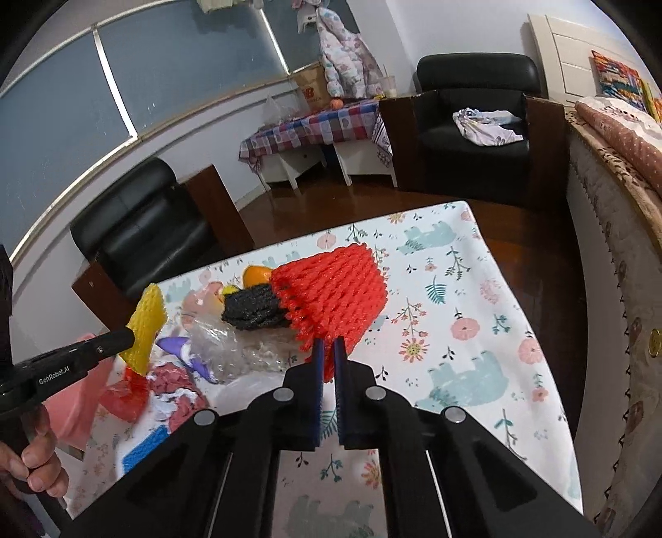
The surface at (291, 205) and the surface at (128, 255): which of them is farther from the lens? surface at (291, 205)
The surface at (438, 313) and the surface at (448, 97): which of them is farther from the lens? surface at (448, 97)
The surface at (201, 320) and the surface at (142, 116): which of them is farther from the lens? surface at (142, 116)
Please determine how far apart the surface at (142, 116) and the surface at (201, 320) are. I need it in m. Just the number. 1.916
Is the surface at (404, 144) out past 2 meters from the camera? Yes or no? No.
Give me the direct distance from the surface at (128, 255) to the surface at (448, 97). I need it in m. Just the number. 2.086
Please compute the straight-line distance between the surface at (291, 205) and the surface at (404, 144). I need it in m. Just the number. 0.880
